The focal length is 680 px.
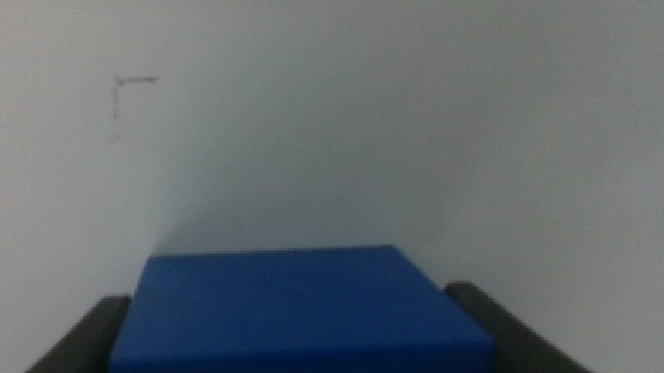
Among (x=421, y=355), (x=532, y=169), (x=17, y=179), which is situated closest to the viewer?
(x=421, y=355)

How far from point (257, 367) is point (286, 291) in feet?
0.10

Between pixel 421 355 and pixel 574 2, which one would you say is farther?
pixel 574 2

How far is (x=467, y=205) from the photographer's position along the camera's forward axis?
0.16 meters

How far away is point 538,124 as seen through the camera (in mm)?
159

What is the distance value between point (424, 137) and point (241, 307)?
61mm

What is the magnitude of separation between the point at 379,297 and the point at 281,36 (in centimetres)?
6.0

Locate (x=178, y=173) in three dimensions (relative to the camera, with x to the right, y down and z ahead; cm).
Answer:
(-3.3, -0.3, 14.4)

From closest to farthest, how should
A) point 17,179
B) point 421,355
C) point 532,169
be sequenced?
point 421,355 → point 17,179 → point 532,169

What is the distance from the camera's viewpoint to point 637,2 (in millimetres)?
159

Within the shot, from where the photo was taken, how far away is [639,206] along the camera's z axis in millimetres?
165

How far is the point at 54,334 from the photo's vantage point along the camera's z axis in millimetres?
143

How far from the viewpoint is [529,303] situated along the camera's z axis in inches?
6.41

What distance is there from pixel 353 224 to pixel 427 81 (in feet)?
0.12

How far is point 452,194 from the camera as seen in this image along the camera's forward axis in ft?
0.52

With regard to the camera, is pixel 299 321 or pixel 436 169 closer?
pixel 299 321

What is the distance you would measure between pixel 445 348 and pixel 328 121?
6.3 centimetres

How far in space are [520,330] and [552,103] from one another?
0.07 meters

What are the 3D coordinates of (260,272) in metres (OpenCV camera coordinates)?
(-0.014, 0.017, 0.136)

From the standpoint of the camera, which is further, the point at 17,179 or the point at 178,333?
the point at 17,179

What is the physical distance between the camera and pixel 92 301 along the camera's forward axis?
0.473 feet

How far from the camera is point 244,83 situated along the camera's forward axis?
14.5cm

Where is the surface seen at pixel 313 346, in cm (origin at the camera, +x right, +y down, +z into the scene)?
(-0.3, 2.3, 10.0)
